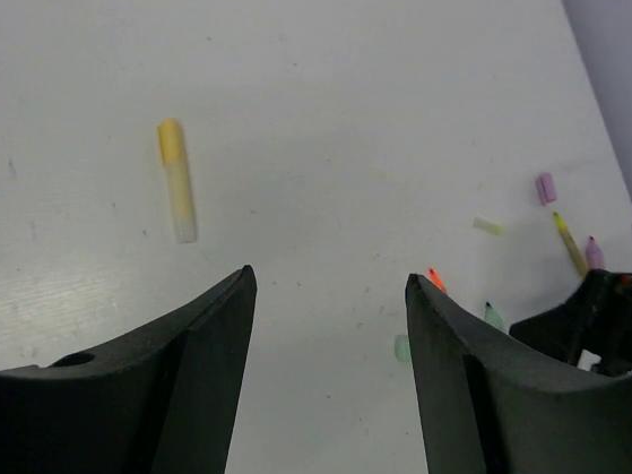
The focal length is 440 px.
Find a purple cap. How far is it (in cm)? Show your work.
Pixel: (545, 181)
Edge pixels: (542, 174), (549, 202)
Size in the image = sqrt((549 - 542)^2 + (202 - 174)^2) = 29 px
True size: about 4.1 cm
Distance = focal length * true size / size in the image = 440 * 4.1 / 29 = 62.2 cm
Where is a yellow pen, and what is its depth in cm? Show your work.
Pixel: (171, 135)
Edge pixels: (168, 118), (186, 243)
Size in the image = sqrt((186 - 168)^2 + (243 - 118)^2) = 126 px
True size: about 11.9 cm
Distance = focal length * true size / size in the image = 440 * 11.9 / 126 = 41.6 cm
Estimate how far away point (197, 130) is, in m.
0.45
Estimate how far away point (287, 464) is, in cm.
41.5
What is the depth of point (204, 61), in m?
0.46
